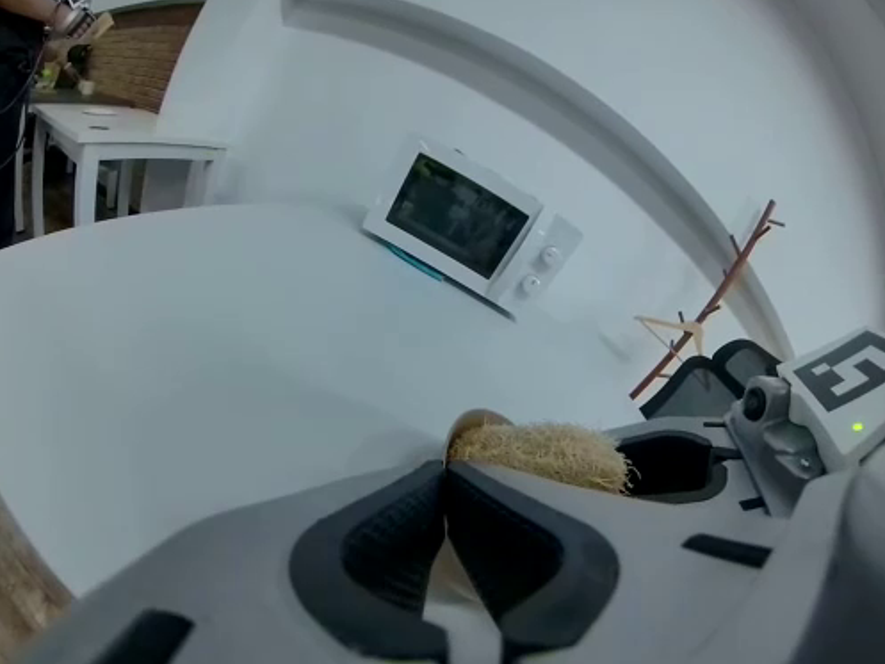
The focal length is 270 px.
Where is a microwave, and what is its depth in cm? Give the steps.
Position in the image: (451, 214)
Endpoints: (443, 275), (500, 178)
Size in pixels = √((500 − 443)² + (275 − 178)²) = 113 px
Actual size ≈ 23.6 cm
Distance from the camera = focal length × actual size ÷ size in pixels = 270 × 23.6 ÷ 113 = 56.4 cm
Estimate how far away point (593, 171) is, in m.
0.827
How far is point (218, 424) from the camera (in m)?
0.125
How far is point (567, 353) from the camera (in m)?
0.654
